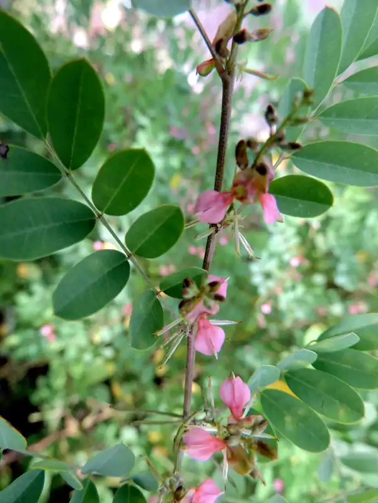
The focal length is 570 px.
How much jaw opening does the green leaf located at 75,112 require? Just about 0.011 m.
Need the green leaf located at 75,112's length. I'd put the green leaf located at 75,112 at 0.021 m.
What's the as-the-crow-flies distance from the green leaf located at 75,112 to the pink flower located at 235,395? I'd say 0.069 m.
